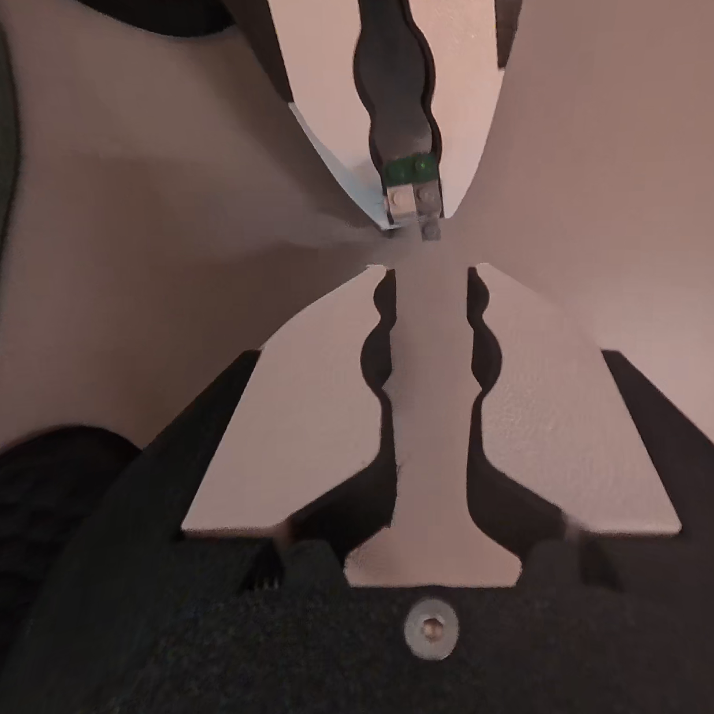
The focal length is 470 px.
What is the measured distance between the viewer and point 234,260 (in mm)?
233

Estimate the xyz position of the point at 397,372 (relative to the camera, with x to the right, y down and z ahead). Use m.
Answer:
(0.022, 0.006, 0.227)

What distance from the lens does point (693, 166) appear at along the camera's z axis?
189mm

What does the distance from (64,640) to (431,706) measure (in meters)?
0.04

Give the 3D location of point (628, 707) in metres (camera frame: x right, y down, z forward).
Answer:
(0.026, 0.033, 0.045)

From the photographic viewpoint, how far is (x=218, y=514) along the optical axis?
72mm

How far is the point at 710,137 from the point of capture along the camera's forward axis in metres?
0.19

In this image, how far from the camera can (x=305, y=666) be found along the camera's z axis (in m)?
0.05

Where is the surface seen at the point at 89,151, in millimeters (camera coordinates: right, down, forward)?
(-126, -101, 237)

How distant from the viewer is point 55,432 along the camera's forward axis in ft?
0.82

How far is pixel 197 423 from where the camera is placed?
0.09 metres

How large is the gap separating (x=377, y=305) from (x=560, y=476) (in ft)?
0.19

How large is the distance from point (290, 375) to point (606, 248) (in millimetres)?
179

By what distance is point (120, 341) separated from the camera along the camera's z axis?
0.25 meters

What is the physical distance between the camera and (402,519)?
9.28 inches
